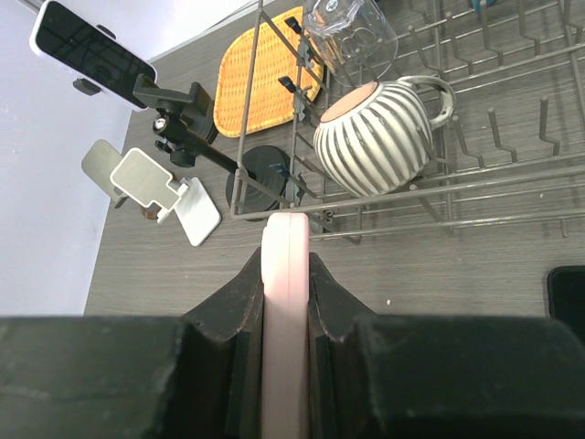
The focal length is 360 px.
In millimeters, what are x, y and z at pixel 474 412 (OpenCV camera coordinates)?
(15, 15, 28)

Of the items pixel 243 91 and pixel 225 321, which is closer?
pixel 225 321

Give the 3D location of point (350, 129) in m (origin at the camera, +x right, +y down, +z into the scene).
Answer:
(0.045, -0.071, 0.282)

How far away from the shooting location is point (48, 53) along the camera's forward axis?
0.406 metres

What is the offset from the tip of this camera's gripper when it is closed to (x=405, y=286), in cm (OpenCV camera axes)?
(11.6, 5.1, 21.3)

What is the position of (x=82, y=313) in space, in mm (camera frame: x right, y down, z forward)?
(-421, 187, 707)

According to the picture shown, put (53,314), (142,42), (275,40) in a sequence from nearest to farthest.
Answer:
1. (275,40)
2. (53,314)
3. (142,42)

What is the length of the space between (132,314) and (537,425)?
643 millimetres

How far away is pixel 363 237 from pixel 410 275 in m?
0.069

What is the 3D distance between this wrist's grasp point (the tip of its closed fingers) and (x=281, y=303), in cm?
5.4

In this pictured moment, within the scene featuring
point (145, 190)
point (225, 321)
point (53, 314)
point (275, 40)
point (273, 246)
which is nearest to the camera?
point (225, 321)

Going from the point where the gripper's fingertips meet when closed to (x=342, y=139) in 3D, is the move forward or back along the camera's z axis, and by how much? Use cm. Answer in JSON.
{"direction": "forward", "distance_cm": 13.7}

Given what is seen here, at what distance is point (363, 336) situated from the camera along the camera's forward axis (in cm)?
3.6

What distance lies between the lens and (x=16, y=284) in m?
0.643

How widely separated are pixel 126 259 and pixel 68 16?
0.382 meters

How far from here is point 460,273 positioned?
13.33 inches

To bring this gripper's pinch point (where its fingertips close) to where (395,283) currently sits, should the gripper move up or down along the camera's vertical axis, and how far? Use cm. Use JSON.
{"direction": "down", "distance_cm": 4.9}

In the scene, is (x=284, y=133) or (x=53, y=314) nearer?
(x=284, y=133)

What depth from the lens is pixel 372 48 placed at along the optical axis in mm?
375

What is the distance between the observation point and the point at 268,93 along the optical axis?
54.8 centimetres

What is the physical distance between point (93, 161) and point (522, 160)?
1.934 ft

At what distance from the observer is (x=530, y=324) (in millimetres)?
33

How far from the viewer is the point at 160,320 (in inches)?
1.40

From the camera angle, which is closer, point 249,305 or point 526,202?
point 249,305

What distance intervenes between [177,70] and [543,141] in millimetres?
658

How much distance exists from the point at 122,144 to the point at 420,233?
0.738m

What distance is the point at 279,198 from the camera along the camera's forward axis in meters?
0.347
